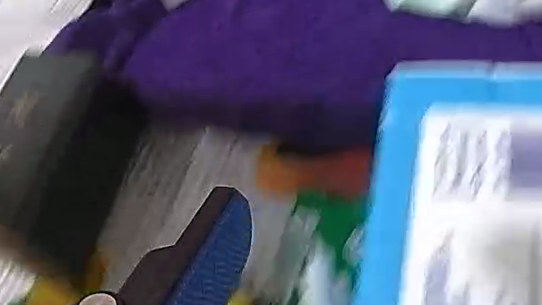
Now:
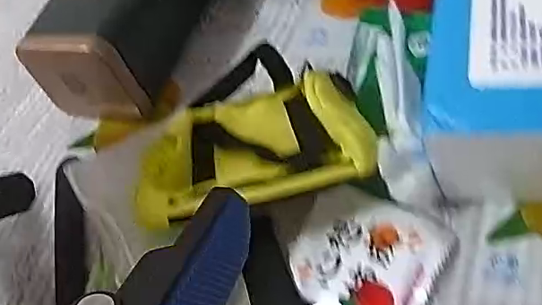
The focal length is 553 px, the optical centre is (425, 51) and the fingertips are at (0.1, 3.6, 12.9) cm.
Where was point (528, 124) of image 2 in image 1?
out of view
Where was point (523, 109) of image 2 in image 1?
out of view
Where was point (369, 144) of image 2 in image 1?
out of view
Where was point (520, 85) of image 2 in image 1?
out of view
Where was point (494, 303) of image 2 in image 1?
out of view
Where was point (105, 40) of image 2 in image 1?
[16, 238]
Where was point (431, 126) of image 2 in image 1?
out of view
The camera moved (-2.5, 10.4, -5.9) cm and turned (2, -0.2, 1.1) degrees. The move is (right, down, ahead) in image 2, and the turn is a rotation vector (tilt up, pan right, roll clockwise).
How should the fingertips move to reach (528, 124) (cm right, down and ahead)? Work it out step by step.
Match in image 1: out of view, so can't triangulate
Estimated depth ~ 19.2 cm
Right of the camera = (x - centre x) * depth / focal length = (528 - 425) * 19.2 / 553 = 3.6 cm
Down from the camera = (y - centre y) * depth / focal length = (124 - 51) * 19.2 / 553 = 2.5 cm
Offset = (right, down, depth) - fingertips = (3.6, 2.5, 19.2) - (0.1, 3.6, 12.9) = (3.5, -1.1, 6.3) cm
Between the fingers? no
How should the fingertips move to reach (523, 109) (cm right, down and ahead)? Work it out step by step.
Match in image 1: out of view, so can't triangulate
Estimated depth ~ 19.6 cm
Right of the camera = (x - centre x) * depth / focal length = (523 - 425) * 19.6 / 553 = 3.5 cm
Down from the camera = (y - centre y) * depth / focal length = (109 - 51) * 19.6 / 553 = 2.1 cm
Offset = (right, down, depth) - fingertips = (3.5, 2.1, 19.6) - (0.1, 3.6, 12.9) = (3.4, -1.5, 6.7) cm
Between the fingers? no
